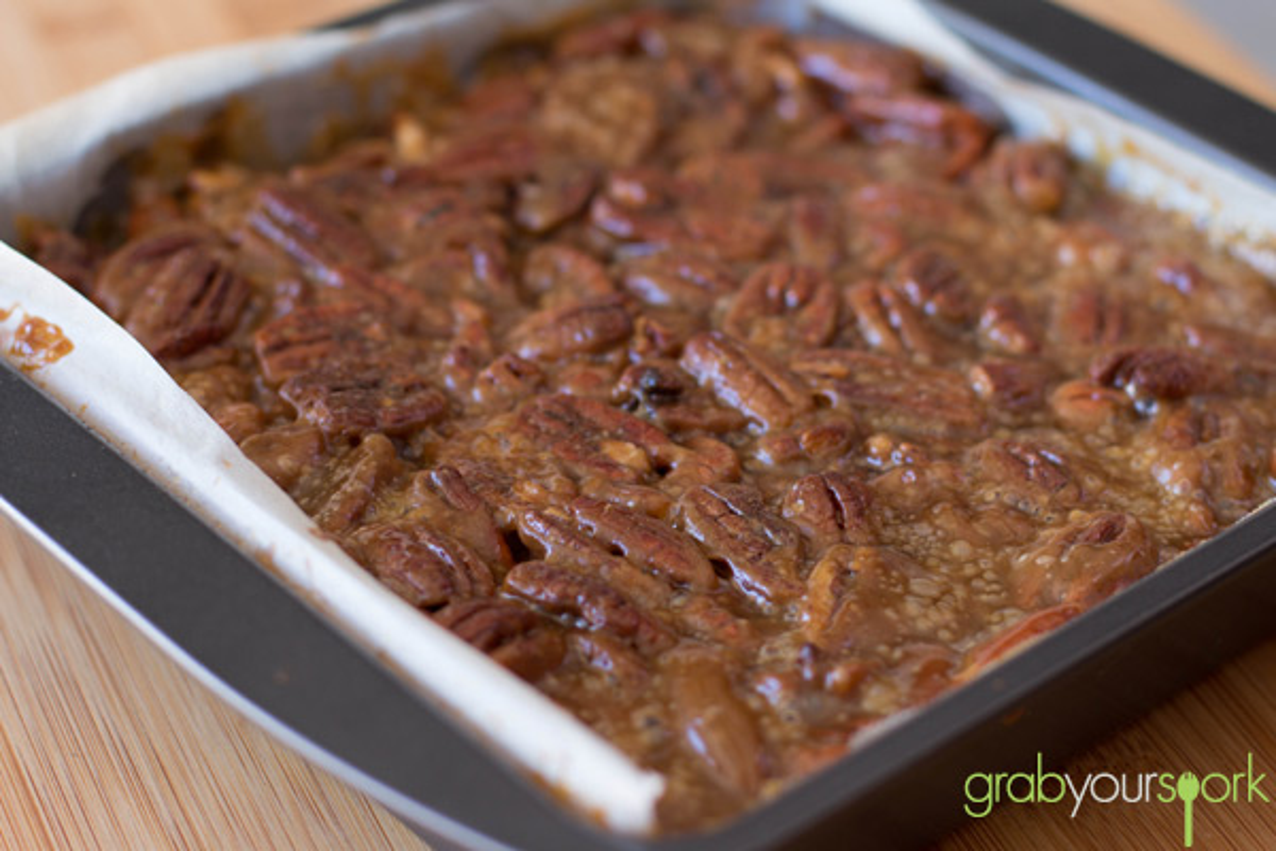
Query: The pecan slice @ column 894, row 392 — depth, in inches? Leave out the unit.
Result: 17.1
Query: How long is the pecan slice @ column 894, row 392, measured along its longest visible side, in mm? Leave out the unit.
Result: 38
